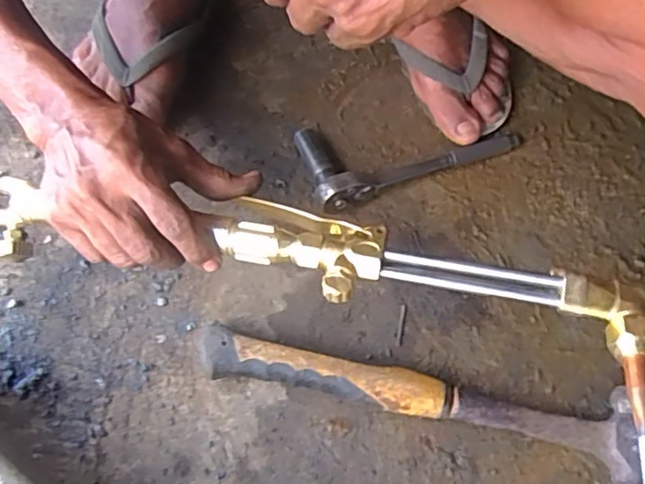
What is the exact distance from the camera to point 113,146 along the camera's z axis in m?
0.374

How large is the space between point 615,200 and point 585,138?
2.70 inches

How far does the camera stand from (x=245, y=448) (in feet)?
1.477

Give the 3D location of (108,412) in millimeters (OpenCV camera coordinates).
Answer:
(-156, 124, 456)

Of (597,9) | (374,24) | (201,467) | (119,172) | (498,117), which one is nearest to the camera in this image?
(374,24)

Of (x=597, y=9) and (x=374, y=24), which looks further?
(x=597, y=9)

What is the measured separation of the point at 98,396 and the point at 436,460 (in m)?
0.252

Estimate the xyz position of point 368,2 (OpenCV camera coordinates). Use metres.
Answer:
(0.018, -0.096, 0.250)

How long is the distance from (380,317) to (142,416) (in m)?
0.195

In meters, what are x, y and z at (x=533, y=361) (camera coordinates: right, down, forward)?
(0.165, 0.093, 0.490)

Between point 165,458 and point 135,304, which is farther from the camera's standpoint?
point 135,304

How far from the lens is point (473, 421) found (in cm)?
44.9

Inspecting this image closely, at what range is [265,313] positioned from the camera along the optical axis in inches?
19.44

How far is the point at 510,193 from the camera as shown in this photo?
1.820ft

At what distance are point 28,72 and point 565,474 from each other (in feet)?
1.520

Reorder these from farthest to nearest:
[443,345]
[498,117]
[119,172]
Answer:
[498,117]
[443,345]
[119,172]

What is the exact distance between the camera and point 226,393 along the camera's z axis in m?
0.465

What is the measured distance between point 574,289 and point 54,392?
1.201 feet

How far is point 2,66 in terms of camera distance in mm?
406

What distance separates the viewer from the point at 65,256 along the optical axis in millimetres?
504

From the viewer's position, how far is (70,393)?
460mm

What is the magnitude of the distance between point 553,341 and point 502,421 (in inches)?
3.54
